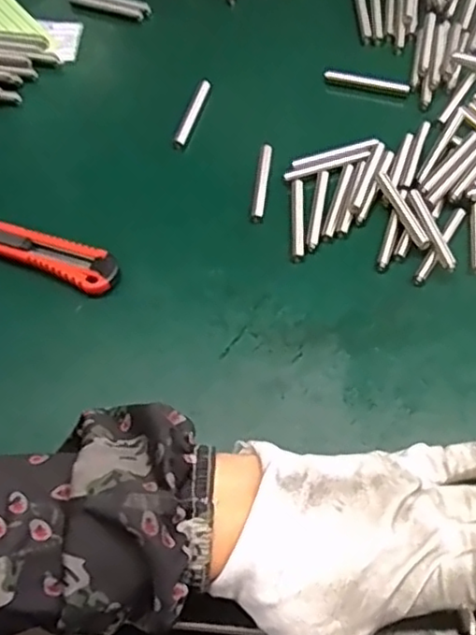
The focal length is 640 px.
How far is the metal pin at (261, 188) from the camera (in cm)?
39.7
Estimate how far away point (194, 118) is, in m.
0.421
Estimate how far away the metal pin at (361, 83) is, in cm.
43.8
